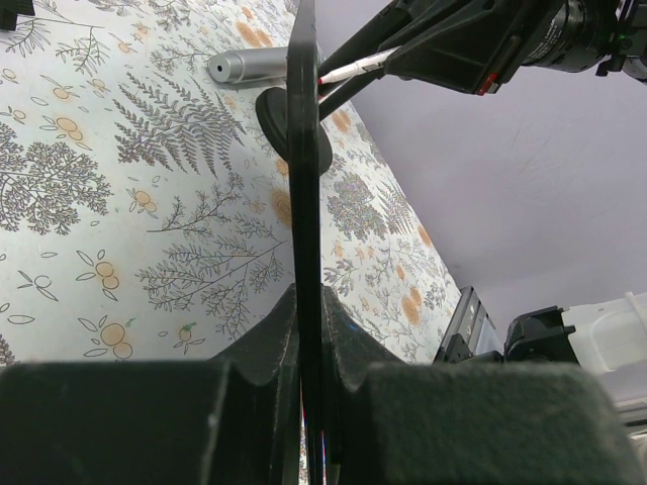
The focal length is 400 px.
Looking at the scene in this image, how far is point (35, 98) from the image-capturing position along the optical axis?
0.230 meters

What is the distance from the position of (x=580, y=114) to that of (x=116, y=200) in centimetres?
66.7

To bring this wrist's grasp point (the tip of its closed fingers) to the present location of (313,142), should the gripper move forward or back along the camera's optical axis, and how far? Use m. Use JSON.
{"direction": "back", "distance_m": 0.076}

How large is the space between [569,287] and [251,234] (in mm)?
611

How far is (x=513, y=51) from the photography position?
30.1cm

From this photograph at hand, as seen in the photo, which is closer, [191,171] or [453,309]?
[191,171]

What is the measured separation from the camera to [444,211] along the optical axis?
2.408 ft

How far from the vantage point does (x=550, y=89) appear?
615mm

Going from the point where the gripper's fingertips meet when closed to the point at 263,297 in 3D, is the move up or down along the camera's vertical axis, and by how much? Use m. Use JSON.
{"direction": "down", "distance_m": 0.021}

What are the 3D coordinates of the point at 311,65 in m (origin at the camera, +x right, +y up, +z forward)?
(-0.001, 0.035, 0.076)

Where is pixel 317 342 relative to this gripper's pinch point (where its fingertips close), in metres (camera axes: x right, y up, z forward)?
(0.002, -0.004, -0.057)

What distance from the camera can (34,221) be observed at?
0.198m

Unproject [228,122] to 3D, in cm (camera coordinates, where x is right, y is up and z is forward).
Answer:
(-8.2, 11.7, 37.6)

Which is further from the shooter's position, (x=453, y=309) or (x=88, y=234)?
(x=453, y=309)

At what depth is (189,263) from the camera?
0.263 metres

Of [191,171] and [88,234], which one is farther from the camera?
[191,171]

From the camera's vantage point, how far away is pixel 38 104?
0.754ft

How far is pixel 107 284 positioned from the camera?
0.213 m

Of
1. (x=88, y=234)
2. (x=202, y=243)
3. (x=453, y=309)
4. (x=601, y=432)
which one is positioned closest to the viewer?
(x=601, y=432)

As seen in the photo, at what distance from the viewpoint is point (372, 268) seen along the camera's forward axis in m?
0.472

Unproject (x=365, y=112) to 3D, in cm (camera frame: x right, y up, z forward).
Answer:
(9.5, 25.5, 75.4)

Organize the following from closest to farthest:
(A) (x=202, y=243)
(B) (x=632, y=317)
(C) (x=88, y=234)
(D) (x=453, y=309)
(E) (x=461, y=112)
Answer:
(C) (x=88, y=234)
(A) (x=202, y=243)
(B) (x=632, y=317)
(D) (x=453, y=309)
(E) (x=461, y=112)

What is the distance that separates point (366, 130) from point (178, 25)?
389 millimetres

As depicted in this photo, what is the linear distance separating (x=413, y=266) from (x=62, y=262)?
47.2 centimetres

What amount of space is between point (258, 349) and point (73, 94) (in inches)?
9.82

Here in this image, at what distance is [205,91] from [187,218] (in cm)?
15.4

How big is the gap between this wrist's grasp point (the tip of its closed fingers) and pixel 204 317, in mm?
128
